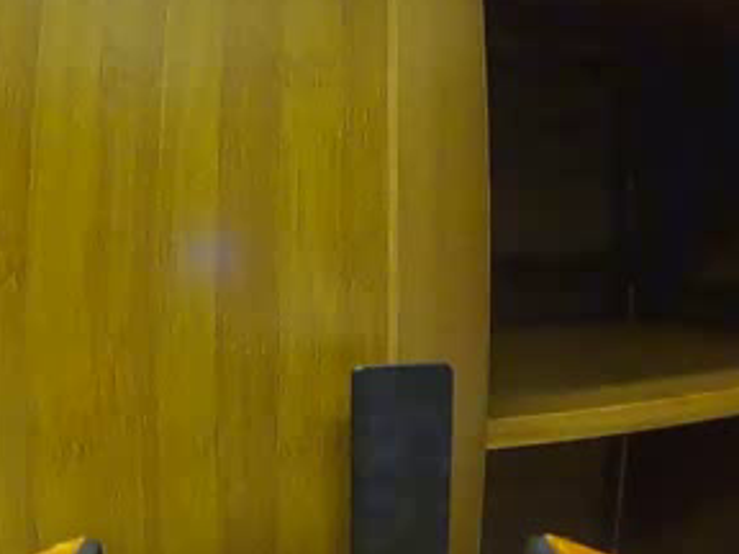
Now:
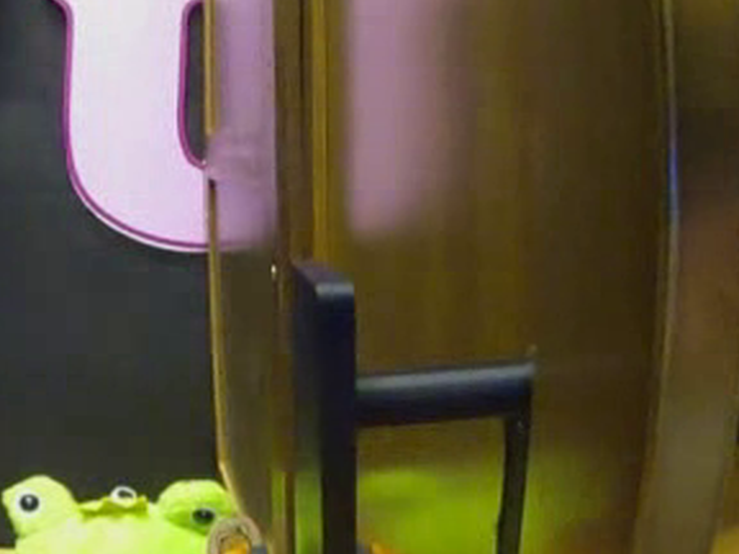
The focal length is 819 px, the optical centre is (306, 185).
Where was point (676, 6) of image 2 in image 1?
moved
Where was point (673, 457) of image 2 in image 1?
moved
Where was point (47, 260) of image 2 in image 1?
out of view
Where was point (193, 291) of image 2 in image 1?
out of view
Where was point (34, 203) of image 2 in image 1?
out of view
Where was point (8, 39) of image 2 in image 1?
out of view
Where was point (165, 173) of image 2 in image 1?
out of view
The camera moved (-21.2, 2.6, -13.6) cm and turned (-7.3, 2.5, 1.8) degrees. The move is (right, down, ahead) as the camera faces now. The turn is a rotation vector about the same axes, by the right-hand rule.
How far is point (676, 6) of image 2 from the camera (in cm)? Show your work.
Match in image 1: it moved, so can't triangulate
Depth by eye ≈ 10.5 cm
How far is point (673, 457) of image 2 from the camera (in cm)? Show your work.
Match in image 1: it moved, so can't triangulate
Depth by eye ≈ 10.5 cm
